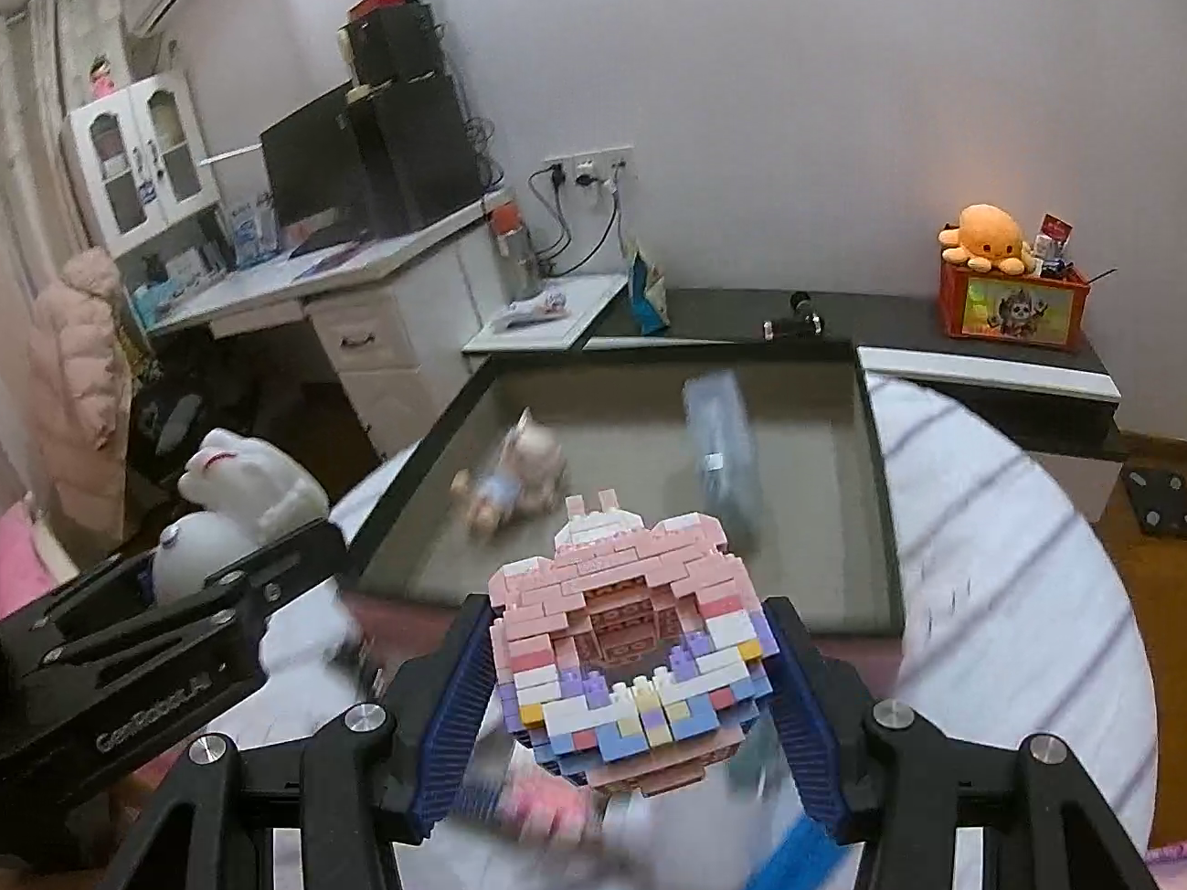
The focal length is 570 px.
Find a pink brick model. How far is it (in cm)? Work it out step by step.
Position in the image: (632, 643)
Edge pixels: (497, 668), (764, 616)
Span in pixels = √((764 − 497)² + (668 − 616)²) = 272 px
True span ≈ 5.0 cm
Distance from the camera = focal length × true span / span in pixels = 570 × 5.0 / 272 = 10.5 cm
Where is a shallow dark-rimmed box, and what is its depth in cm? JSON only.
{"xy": [612, 405], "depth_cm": 43.0}
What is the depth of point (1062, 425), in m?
0.874
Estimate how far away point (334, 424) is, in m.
2.075
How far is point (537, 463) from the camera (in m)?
0.350
